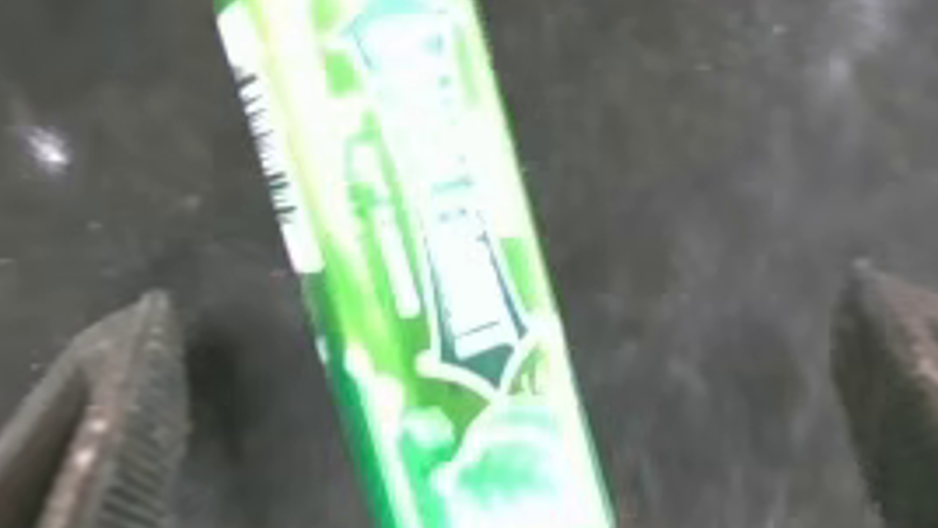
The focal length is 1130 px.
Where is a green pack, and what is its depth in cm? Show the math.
Position in the image: (407, 260)
Opposite edges: (310, 302), (536, 240)
Apparent span = √((536 - 310)² + (302 - 240)²) = 234 px
True span ≈ 2.9 cm
Distance = focal length · true span / apparent span = 1130 · 2.9 / 234 = 14.0 cm
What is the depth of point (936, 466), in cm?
9.5
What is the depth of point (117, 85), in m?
0.14
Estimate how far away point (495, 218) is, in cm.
14.0
